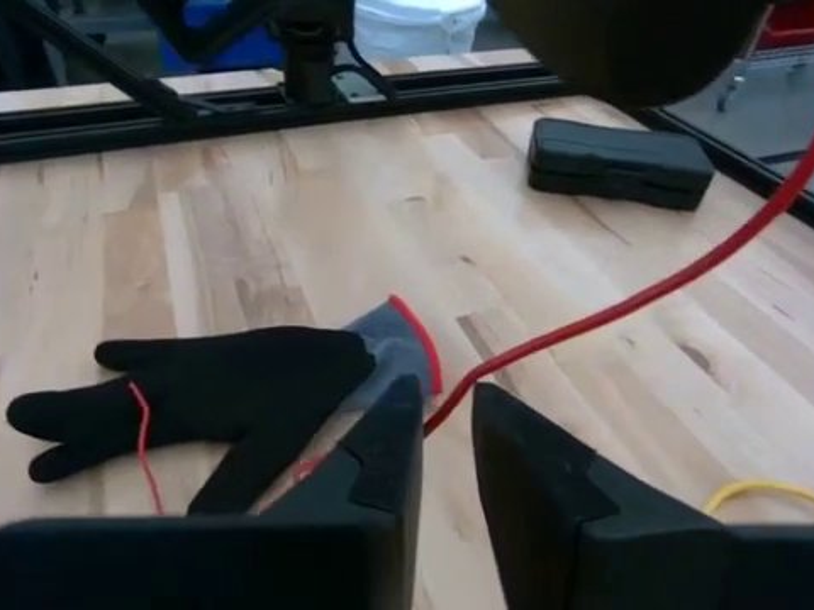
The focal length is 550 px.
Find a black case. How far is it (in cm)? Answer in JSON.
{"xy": [650, 168], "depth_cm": 48.3}
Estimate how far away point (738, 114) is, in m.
2.719
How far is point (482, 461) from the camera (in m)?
0.095
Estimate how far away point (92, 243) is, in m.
0.423
